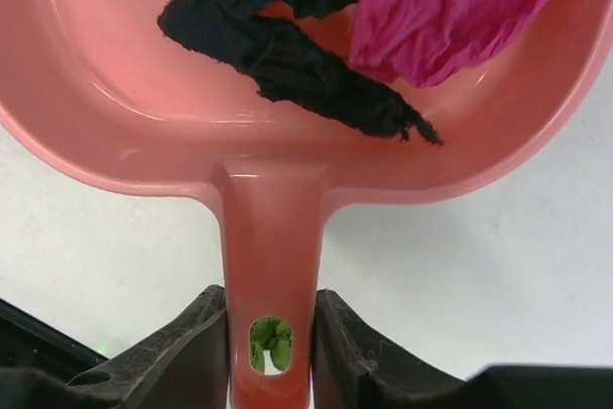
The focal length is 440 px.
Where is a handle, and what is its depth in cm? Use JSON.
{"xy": [271, 222], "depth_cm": 10.9}
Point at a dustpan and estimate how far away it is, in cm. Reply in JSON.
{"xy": [135, 113], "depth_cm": 12.6}
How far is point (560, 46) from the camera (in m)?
0.10
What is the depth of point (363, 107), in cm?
11.2
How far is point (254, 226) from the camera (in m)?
0.11
